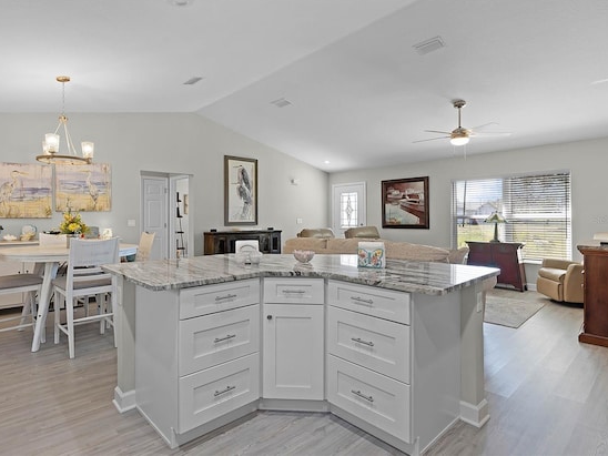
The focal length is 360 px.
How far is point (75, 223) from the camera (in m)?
3.97
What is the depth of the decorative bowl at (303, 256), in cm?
252.0
